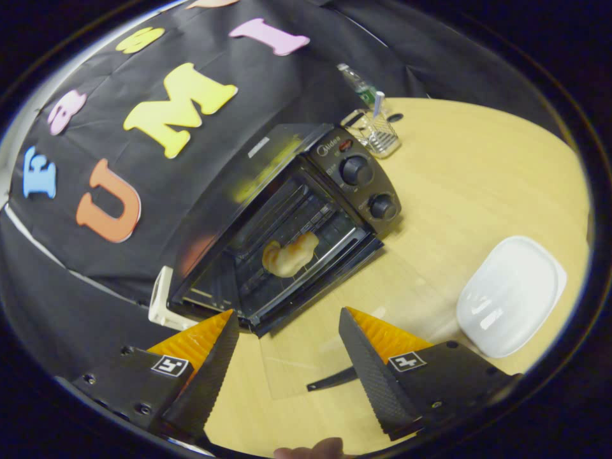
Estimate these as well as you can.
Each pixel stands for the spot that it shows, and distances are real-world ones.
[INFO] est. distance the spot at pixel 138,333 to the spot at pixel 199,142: 0.856 metres
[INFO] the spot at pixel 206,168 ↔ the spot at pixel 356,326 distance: 0.691 metres
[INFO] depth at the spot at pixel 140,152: 0.484 metres
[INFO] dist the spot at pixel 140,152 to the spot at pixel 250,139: 0.407 metres
